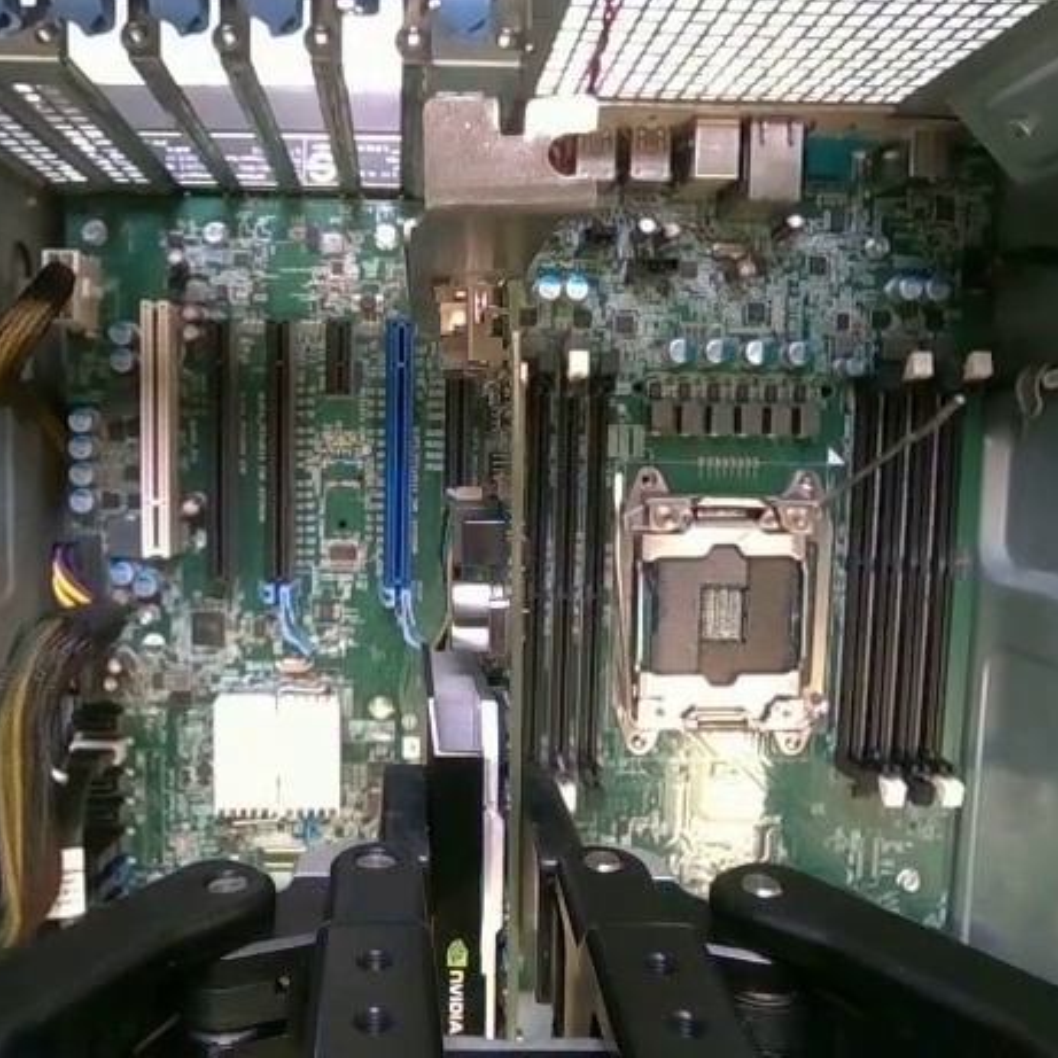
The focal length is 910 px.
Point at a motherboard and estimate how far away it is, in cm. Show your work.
Pixel: (721, 363)
Edges: (70, 489), (970, 535)
Span in the image = √((970 − 70)² + (535 − 489)²) = 901 px
Real span ≈ 31.6 cm
Depth = focal length × real span ÷ span in the image = 910 × 31.6 ÷ 901 = 31.9 cm
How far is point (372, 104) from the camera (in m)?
0.23
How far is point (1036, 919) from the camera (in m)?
0.29
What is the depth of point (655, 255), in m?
0.31
